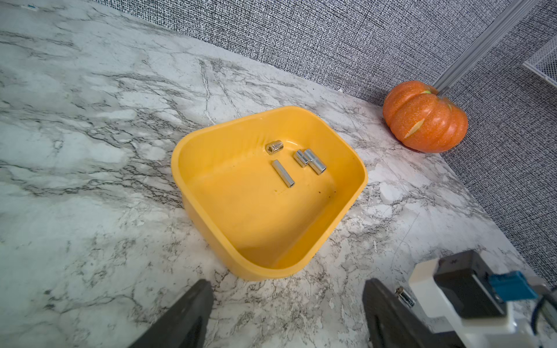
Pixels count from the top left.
Question: To bring the camera into contact with one of the orange pumpkin or the slim socket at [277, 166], which needs more travel?
A. the orange pumpkin
B. the slim socket
Answer: A.

Question: Taking horizontal pixel position as a number rising toward the right, does the orange pumpkin score higher than the slim socket?
A. yes
B. no
Answer: A.

Question: Name the side of the orange pumpkin where the slim socket isn't, left or right.
A. right
B. left
Answer: A.

Question: If the only one of the slim socket and the orange pumpkin left unmoved is the one nearest the lens, is the orange pumpkin left unmoved?
A. no
B. yes
Answer: A.

